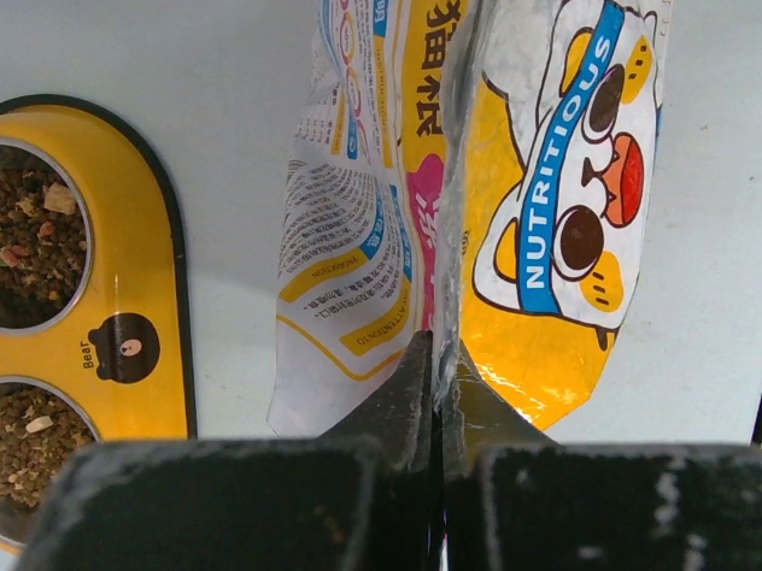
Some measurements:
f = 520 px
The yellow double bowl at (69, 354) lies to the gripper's left.
